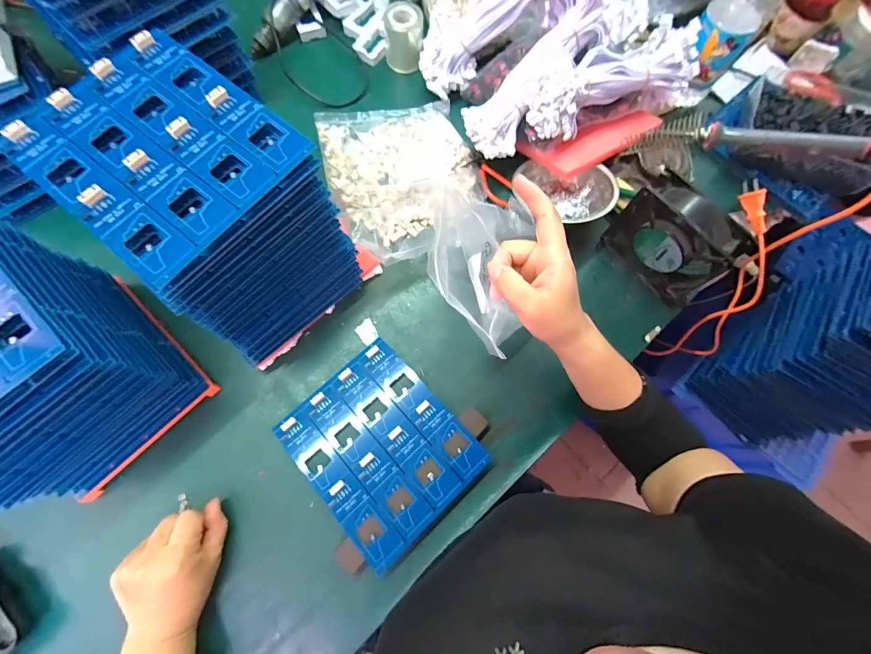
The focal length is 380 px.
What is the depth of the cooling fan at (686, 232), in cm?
43.3
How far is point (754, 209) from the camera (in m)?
0.486
